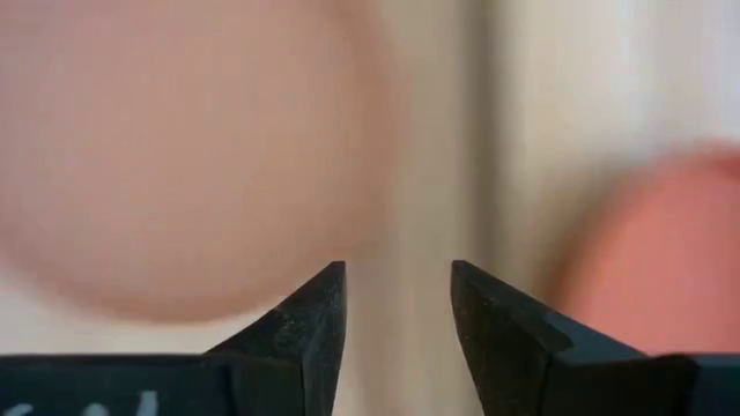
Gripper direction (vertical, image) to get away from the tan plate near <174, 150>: down.
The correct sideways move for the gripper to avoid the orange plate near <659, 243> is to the left.
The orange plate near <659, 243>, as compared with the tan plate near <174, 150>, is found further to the right in the image.
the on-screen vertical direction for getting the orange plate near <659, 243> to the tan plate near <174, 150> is up
